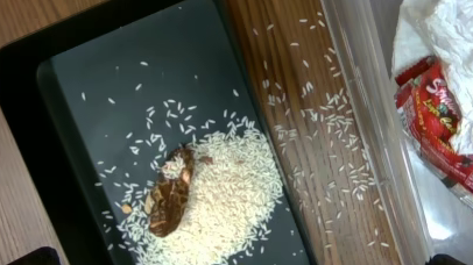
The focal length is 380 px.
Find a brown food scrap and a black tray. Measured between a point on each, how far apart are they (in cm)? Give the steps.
Brown food scrap: at (169, 194), depth ≈ 29.4 cm
Black tray: at (162, 26), depth ≈ 29.6 cm
Difference in the image plane ≈ 13.2 cm
Depth difference = 29.6 - 29.4 = 0.2 cm
Total distance = √(difference in the image plane² + depth difference²) = √(13.2² + 0.2²) = 13.2 cm
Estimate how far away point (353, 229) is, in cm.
30.9
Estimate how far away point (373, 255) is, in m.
0.311
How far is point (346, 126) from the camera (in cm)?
29.7
